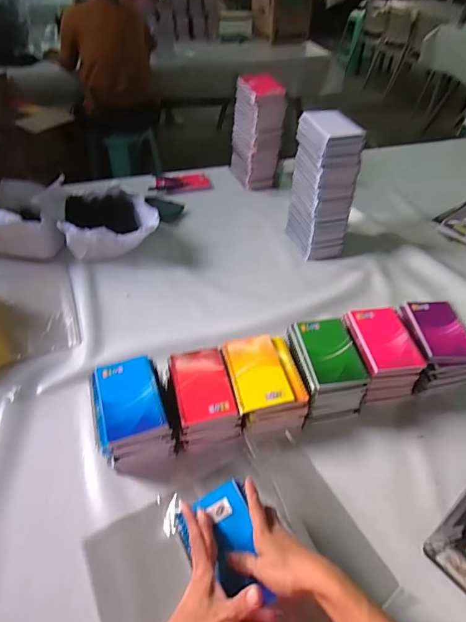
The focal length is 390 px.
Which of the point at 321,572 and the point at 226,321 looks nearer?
the point at 321,572

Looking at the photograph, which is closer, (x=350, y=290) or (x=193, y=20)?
(x=350, y=290)

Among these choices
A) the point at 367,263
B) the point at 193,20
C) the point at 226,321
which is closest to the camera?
the point at 226,321

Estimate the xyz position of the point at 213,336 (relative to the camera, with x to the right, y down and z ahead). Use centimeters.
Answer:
(-3.8, 4.9, 76.7)

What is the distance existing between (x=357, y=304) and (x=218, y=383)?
1.237 feet

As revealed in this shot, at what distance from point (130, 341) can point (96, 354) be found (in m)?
0.066

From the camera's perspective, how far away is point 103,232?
84.1cm

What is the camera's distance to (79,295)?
81.2cm

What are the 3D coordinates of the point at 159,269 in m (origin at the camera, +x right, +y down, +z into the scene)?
(-0.170, -0.095, 0.905)

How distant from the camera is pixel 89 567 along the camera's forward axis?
480mm

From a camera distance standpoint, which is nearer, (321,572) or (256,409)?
(321,572)

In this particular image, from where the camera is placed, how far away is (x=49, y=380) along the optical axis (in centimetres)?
67.0

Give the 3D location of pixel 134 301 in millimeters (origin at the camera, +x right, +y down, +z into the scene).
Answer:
(-206, -19, 822)

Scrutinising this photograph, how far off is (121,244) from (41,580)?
0.623 metres

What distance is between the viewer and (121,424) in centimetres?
53.3

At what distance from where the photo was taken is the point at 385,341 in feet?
2.066

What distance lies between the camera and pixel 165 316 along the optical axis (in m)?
0.801

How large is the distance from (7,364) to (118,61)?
1.537m

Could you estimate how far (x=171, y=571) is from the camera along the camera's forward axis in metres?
0.478

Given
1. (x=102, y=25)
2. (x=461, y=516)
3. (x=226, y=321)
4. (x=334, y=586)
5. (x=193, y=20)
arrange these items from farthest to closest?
(x=193, y=20) → (x=102, y=25) → (x=226, y=321) → (x=461, y=516) → (x=334, y=586)

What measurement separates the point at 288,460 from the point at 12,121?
1.792 metres

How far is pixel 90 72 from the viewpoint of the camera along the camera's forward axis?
5.679ft

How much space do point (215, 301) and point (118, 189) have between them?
15.15 inches
